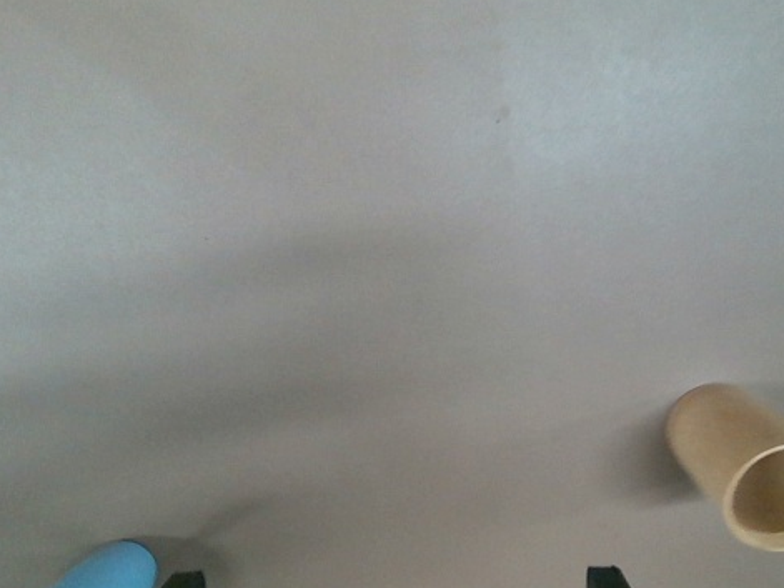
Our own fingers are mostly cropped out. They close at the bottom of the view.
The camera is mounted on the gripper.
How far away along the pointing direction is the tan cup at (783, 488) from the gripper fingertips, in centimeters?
30.2
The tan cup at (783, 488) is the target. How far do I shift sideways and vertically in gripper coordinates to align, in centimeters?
26.8 right; 8.6 down
